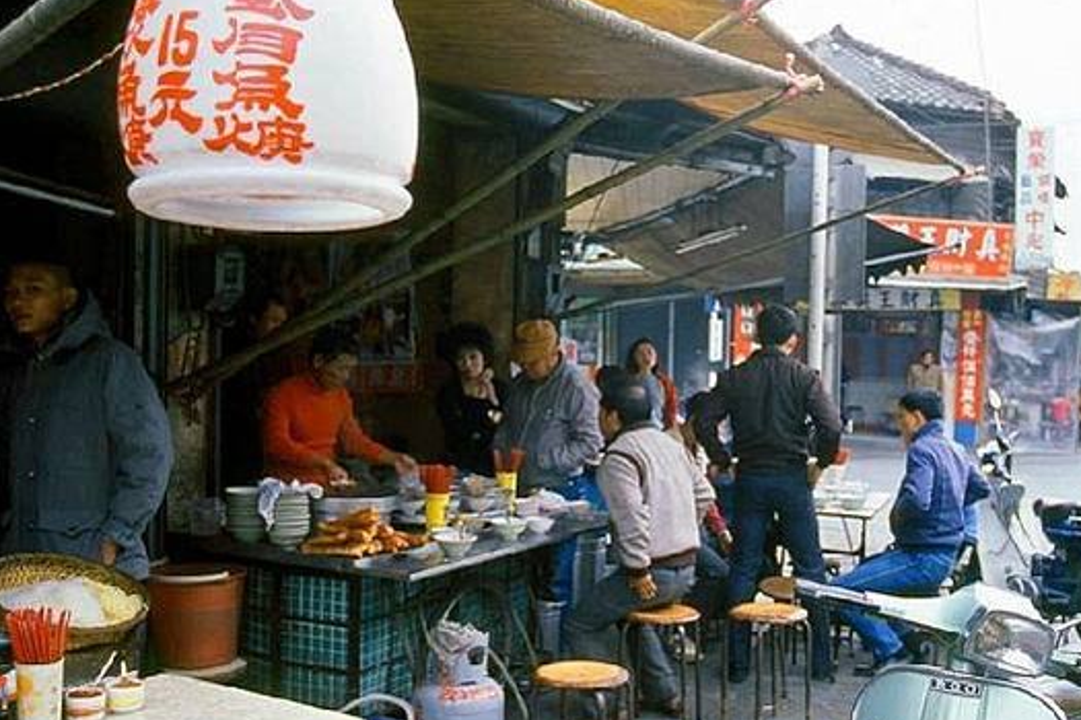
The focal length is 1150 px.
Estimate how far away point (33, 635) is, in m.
2.83
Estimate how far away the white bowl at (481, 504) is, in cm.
582.4
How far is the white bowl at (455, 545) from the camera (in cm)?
502.9
